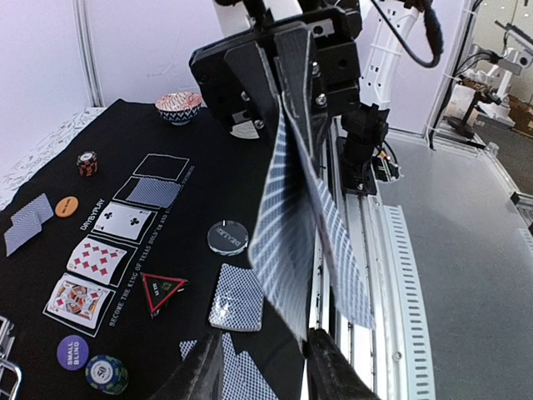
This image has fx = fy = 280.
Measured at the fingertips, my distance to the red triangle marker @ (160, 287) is 284 mm.
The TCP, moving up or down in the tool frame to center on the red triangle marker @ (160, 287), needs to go 163 mm down.
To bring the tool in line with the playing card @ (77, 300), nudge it left.
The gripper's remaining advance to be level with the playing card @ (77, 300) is 151 mm.
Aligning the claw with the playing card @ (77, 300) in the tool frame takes 249 mm left and 167 mm down.
